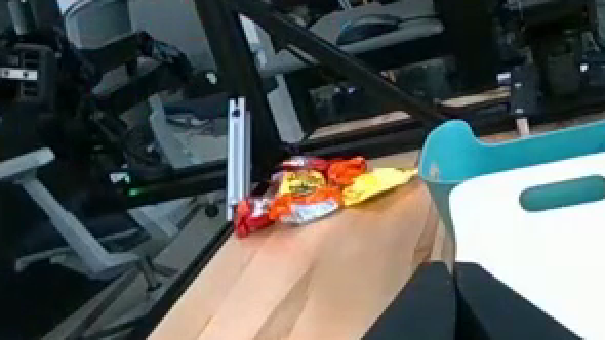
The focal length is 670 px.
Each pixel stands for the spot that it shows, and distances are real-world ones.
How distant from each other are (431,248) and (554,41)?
1.000 feet

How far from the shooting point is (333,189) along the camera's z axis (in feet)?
2.249

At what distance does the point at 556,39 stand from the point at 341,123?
359 millimetres

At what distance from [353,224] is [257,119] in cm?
24.2

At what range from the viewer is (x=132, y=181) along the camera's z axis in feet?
3.114

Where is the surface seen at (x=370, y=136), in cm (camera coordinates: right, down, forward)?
(8.7, -4.2, 83.0)

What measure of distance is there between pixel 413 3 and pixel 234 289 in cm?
94.2

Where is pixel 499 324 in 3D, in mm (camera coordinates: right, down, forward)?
(24, 19, 78)

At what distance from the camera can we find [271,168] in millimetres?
836

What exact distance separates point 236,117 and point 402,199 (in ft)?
0.830

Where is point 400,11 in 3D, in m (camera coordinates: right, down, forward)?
(0.204, -0.323, 1.343)

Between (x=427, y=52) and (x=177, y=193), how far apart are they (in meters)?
0.555

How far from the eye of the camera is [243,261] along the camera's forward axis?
0.630 metres

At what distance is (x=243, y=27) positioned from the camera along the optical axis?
79.2 cm

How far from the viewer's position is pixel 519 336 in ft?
0.243

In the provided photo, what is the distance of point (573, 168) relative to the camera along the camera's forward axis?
40.1 centimetres

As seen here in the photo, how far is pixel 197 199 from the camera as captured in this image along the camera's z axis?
871 mm

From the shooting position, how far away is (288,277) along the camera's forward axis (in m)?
0.566
